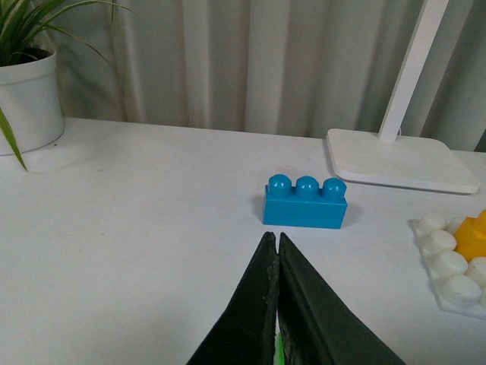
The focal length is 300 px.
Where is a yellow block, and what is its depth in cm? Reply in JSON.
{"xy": [475, 234], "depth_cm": 30.8}
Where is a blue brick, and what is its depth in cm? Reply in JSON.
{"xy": [305, 203], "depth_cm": 35.0}
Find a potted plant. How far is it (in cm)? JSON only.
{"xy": [29, 84], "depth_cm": 44.2}
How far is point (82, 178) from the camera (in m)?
0.443
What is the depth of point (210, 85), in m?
0.598
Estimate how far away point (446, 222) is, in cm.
39.3
